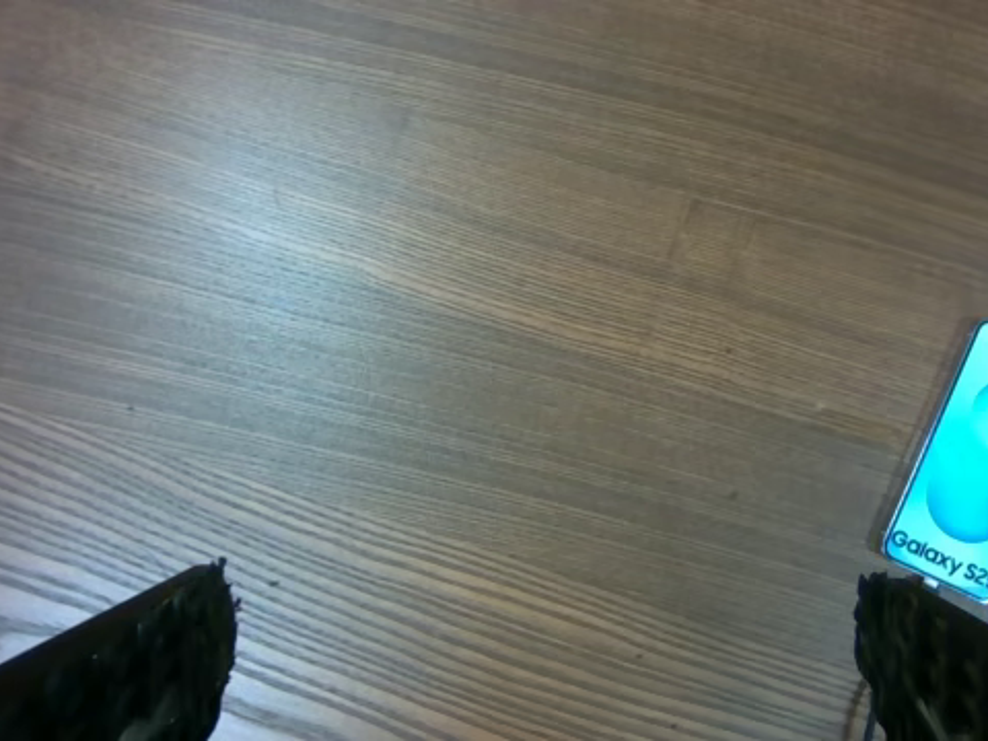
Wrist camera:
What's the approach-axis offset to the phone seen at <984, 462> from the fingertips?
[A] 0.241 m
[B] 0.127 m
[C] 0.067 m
A
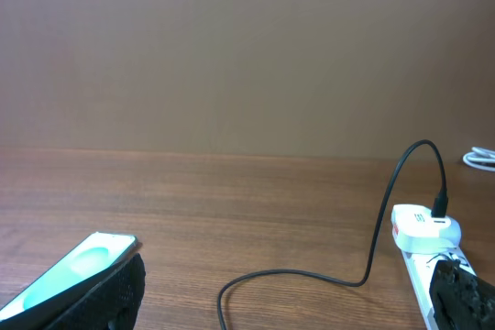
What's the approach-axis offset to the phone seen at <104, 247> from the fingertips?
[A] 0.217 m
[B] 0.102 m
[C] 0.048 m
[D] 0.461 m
A
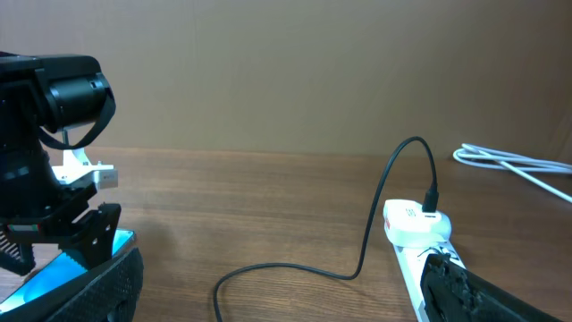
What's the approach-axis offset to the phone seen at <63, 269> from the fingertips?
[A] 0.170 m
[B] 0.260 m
A
